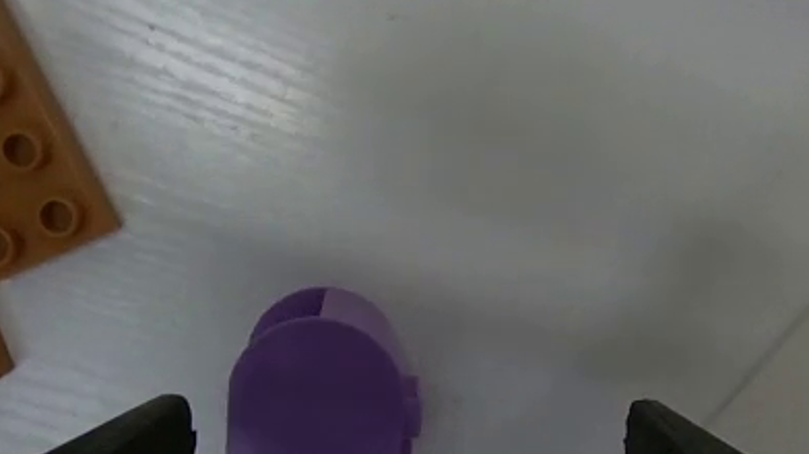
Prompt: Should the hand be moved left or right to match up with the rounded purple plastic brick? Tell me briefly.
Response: Pretty sure it's left.

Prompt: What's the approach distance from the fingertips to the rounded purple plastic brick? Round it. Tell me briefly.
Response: Estimated 0.01m.

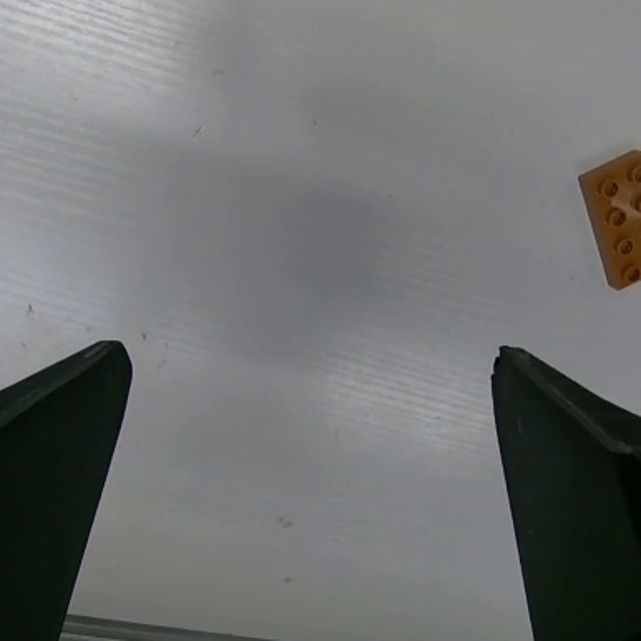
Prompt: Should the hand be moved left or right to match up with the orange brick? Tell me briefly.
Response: Pretty sure it's right.

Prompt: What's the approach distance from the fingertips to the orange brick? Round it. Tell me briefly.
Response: Estimated 0.14m.

